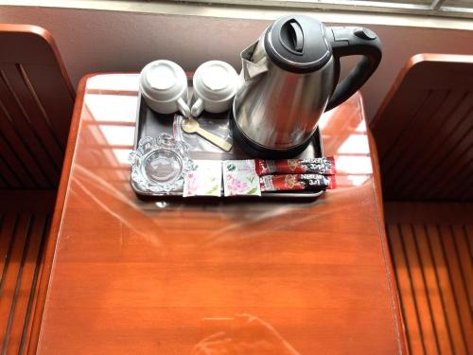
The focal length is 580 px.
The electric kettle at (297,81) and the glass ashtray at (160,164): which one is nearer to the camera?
the electric kettle

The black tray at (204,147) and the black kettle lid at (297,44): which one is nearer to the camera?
the black kettle lid

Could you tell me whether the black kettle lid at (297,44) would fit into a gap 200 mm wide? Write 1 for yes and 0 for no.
1

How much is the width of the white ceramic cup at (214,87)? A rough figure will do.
approx. 75 mm

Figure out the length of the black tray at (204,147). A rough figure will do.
approx. 345 mm

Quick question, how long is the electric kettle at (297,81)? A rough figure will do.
approx. 242 mm

